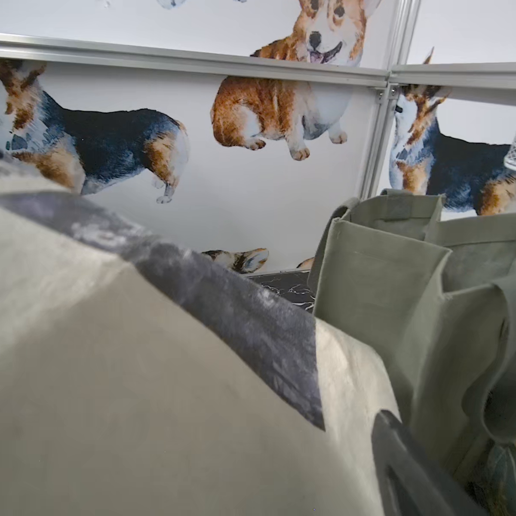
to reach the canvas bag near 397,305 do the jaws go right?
Yep.
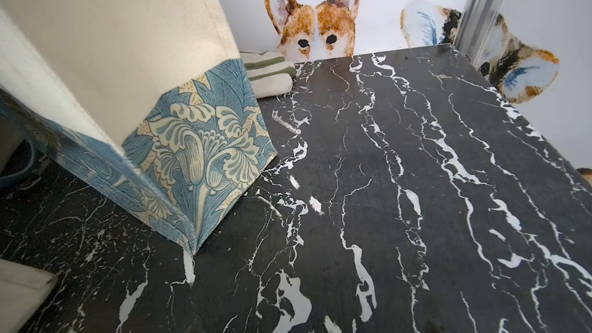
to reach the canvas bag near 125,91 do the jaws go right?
Nope.
